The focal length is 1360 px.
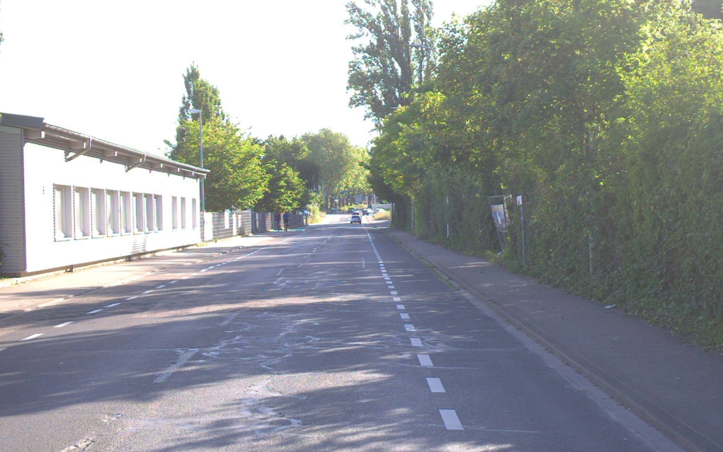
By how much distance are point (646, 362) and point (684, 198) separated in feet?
13.2

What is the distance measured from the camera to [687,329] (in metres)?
16.1

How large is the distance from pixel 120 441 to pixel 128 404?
1635 millimetres

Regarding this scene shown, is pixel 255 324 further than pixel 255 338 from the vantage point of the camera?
Yes

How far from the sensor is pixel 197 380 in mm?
12106

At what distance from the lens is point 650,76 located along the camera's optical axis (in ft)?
57.6

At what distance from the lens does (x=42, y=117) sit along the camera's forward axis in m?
32.4

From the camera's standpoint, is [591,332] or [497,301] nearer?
[591,332]

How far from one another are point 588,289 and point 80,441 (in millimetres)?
15560

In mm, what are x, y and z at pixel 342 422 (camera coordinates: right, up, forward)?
(-138, -1399, 9756)

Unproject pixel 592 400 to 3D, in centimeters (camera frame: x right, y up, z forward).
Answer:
(189, -141, 1112)

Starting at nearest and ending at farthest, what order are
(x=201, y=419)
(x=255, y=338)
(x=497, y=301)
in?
(x=201, y=419), (x=255, y=338), (x=497, y=301)

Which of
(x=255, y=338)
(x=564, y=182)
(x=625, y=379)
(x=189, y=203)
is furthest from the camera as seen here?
(x=189, y=203)

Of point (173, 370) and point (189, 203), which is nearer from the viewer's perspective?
point (173, 370)

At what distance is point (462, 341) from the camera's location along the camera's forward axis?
15.7 metres

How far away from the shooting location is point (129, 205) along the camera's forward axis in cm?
4528

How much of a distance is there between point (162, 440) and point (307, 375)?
342 cm

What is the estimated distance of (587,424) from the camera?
32.3 ft

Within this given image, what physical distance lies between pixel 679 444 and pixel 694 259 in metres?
7.95

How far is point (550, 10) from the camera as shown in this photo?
852 inches

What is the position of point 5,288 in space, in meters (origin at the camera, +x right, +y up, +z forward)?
(-7.51, -1.30, 28.76)

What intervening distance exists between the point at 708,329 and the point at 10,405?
8140 mm

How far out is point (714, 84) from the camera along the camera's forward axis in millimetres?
16471
